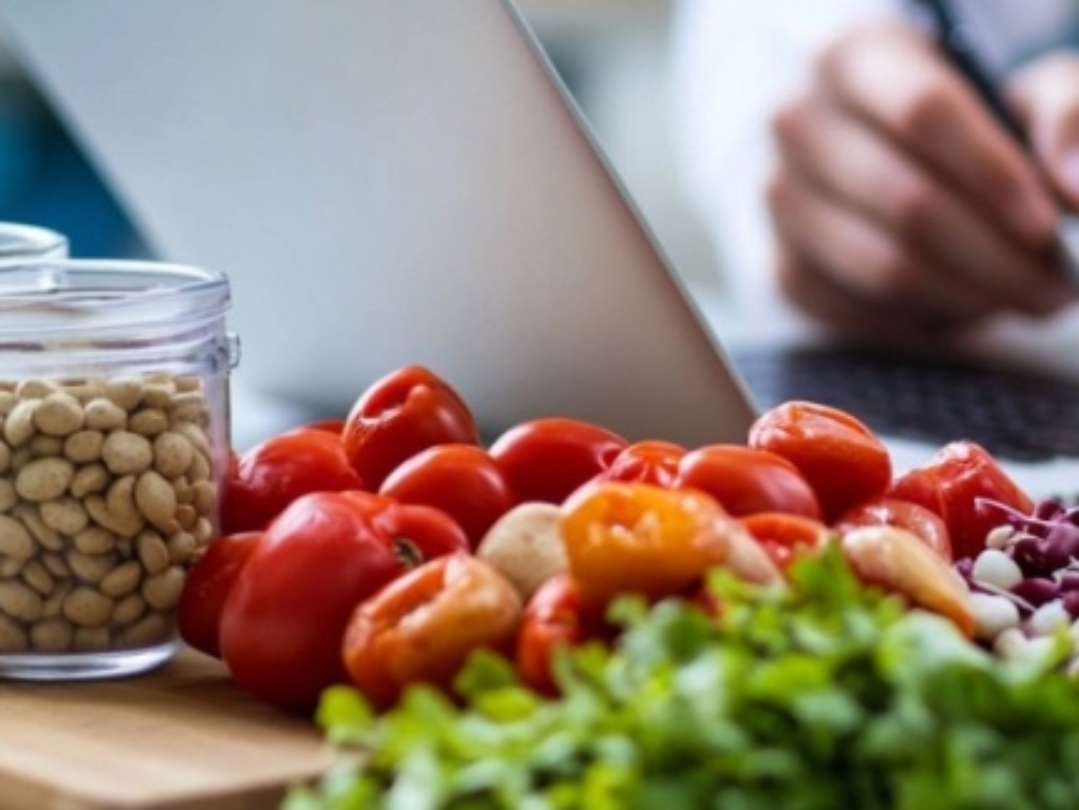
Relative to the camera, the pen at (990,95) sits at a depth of 55.0 inches.
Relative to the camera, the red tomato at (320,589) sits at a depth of 34.8 inches.
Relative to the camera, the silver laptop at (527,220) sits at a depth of 39.3 inches.
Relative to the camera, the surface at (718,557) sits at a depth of 33.1 inches.
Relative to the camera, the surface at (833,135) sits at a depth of 55.2 inches.
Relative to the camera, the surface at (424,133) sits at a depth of 39.6 inches.
